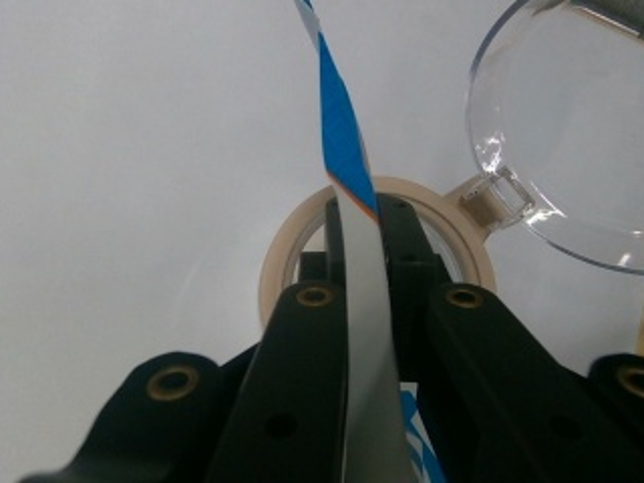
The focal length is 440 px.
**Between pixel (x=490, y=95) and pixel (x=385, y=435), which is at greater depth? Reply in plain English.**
Pixel (x=490, y=95) lies farther out.

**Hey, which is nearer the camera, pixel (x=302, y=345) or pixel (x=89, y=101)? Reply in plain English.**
Going with pixel (x=302, y=345).

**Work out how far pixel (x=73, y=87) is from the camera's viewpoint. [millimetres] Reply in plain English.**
About 232 mm.

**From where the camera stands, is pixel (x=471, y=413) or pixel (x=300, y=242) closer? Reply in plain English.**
It's pixel (x=471, y=413).

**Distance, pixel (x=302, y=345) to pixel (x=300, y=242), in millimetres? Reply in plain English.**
They're about 66 mm apart.

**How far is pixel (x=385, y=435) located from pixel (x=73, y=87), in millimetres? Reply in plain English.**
Roughly 242 mm.

